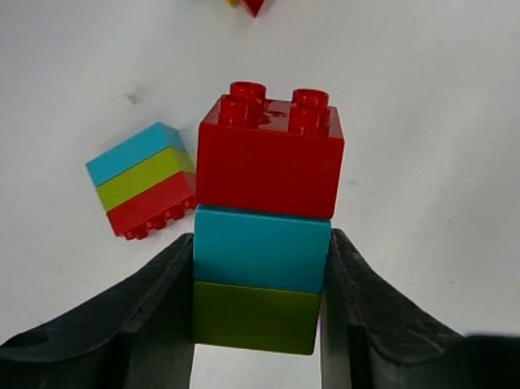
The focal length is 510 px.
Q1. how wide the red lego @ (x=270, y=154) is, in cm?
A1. Approximately 3.1 centimetres.

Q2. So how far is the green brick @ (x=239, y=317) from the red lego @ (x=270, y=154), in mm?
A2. It's about 43 millimetres.

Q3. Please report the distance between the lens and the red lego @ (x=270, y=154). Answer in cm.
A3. The depth is 11.2 centimetres.

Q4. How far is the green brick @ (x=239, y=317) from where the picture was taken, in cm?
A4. Its depth is about 12.6 centimetres.

